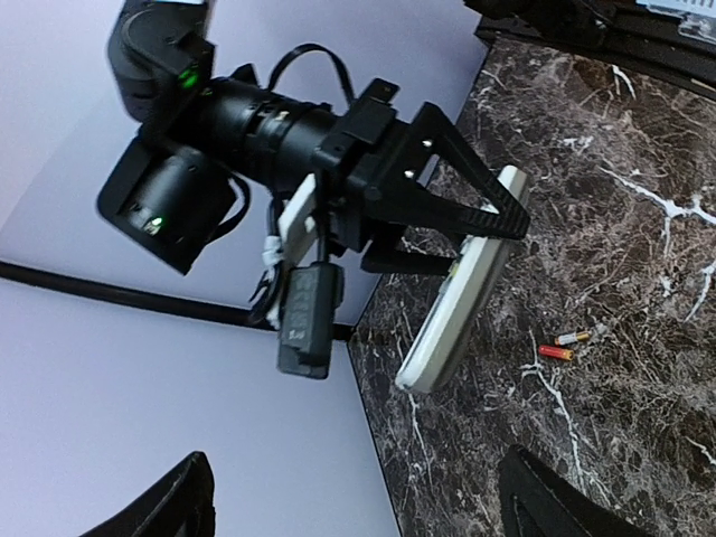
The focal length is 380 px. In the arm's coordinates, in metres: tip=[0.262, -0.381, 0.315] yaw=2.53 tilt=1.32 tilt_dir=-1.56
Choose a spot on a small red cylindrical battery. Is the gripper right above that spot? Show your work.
Small red cylindrical battery: pixel (565, 355)
Where the gripper would land: (705, 404)
Error right in the picture ≈ -0.132 m
Error up in the picture ≈ 0.083 m
Picture right, in the arm's axes = (cos(yaw), sin(yaw)) = (cos(2.53), sin(2.53)) = (-0.819, 0.574)
Picture up, in the arm's axes = (-sin(yaw), cos(yaw)) = (-0.574, -0.819)
Move = error right × picture right + error up × picture up = -0.132 × (-0.819, 0.574) + 0.083 × (-0.574, -0.819) = (0.060, -0.144) m
New position = tip + move = (0.262, -0.381) + (0.060, -0.144) = (0.322, -0.525) m
Distance to move = √(0.060² + (-0.144)²) = 0.156 m
Lined up (within 0.02 m)? 0.156 ≥ 0.02, so no
